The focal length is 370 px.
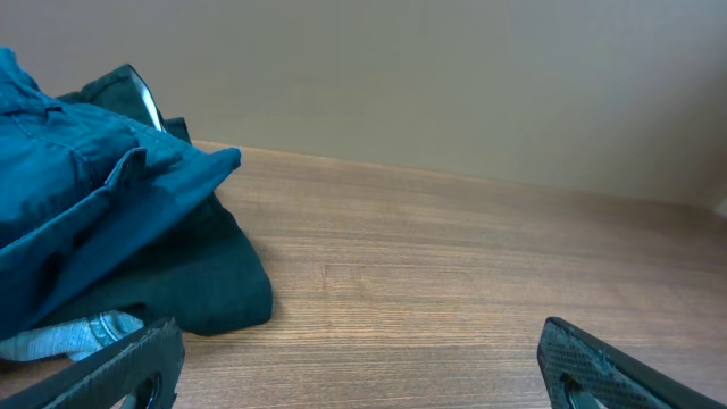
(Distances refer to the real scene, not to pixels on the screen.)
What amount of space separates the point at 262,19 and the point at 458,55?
11.50 inches

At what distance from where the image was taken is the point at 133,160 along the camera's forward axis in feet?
0.812

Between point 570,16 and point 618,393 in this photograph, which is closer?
point 618,393

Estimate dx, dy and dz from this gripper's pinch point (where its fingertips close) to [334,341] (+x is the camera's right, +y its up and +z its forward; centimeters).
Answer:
(-2.4, -7.9, 21.0)

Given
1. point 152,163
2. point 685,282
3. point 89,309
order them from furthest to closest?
1. point 685,282
2. point 152,163
3. point 89,309

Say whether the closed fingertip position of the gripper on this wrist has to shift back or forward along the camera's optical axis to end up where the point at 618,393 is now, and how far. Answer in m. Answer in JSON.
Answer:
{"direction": "back", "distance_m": 0.028}

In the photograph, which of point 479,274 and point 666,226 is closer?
point 479,274

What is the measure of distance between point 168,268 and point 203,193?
0.200 ft

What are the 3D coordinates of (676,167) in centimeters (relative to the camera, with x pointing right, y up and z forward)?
(66.2, 8.0, 77.4)

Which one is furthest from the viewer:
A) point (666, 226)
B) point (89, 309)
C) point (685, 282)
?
point (666, 226)

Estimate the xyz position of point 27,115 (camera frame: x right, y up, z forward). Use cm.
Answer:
(-23.7, 6.3, 25.7)

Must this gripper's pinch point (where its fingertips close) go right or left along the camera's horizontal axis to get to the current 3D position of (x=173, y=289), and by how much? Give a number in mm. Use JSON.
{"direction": "left", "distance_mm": 130}

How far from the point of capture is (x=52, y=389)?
5.9cm

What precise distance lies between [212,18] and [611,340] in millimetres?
615

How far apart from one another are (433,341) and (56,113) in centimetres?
35.2

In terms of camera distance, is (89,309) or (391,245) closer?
(89,309)

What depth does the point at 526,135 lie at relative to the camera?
670 millimetres

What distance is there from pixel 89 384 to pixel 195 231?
0.254 metres

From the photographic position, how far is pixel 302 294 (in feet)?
1.121

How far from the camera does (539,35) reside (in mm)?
570

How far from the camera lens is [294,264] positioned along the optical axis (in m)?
0.377

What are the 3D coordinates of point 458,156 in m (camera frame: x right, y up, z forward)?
(0.170, 0.089, 0.670)

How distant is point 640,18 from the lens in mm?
579

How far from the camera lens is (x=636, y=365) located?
0.068 meters

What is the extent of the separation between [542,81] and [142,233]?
2.041 feet

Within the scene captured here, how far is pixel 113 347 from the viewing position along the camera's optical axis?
2.91 inches

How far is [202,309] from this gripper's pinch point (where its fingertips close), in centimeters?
20.1
